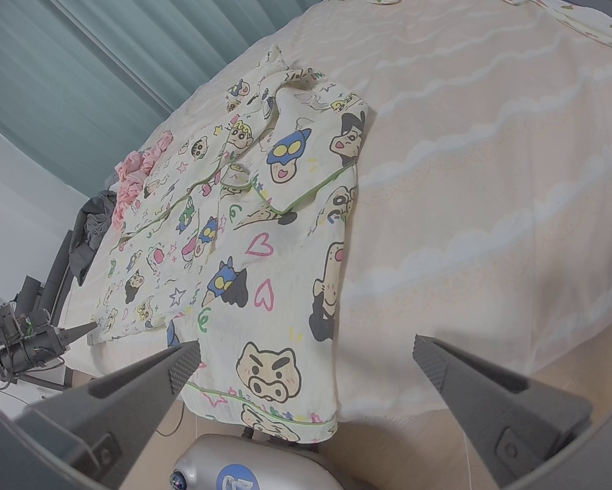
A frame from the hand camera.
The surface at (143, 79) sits 1.14 m from the camera.
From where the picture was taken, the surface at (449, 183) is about 0.13 m away.
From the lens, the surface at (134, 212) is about 0.45 m away.
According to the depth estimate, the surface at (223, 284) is 0.18 m from the camera.
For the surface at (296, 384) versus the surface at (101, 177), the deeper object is the surface at (101, 177).
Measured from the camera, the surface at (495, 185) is 0.11 m away.
